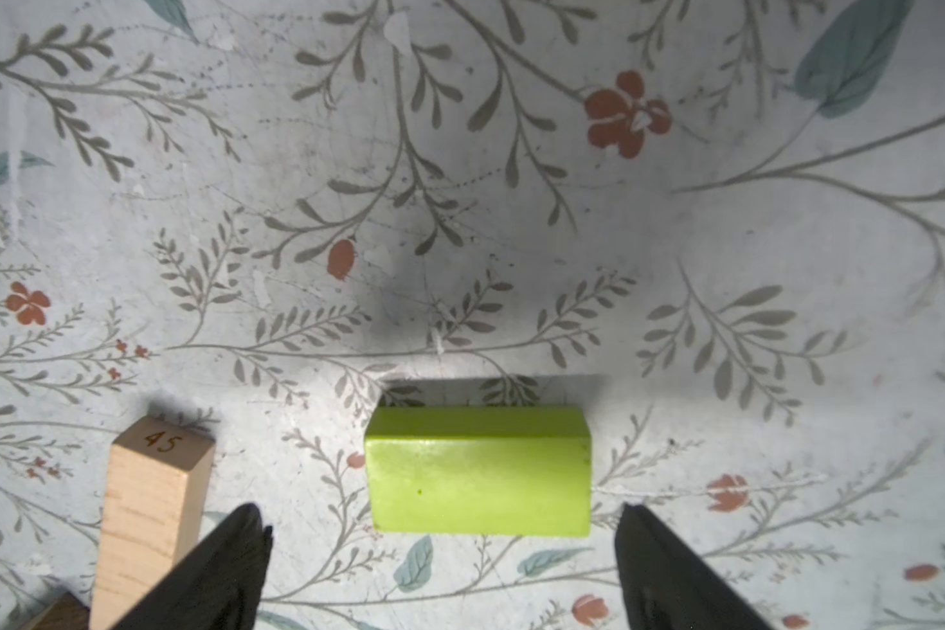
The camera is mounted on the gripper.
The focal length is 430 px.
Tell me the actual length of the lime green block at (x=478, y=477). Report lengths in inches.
It's 2.4 in long.
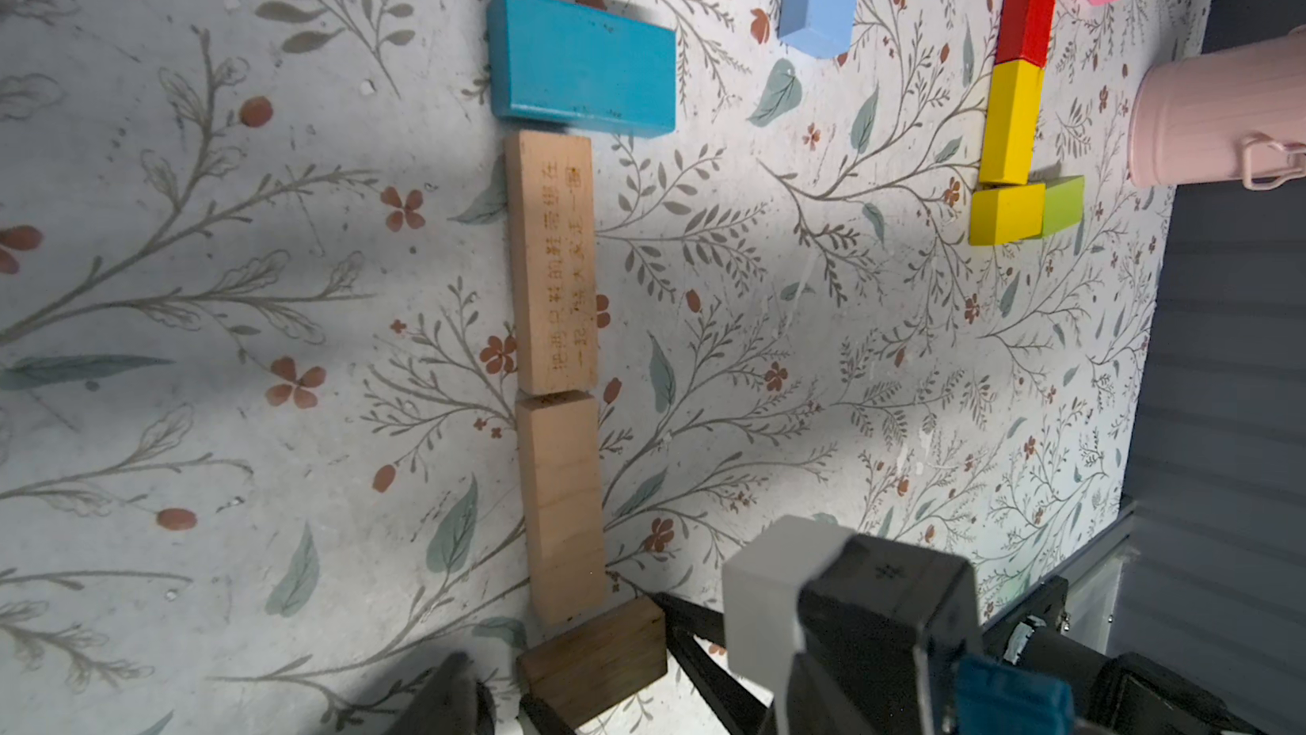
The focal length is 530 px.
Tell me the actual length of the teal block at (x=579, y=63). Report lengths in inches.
It's 2.4 in long.
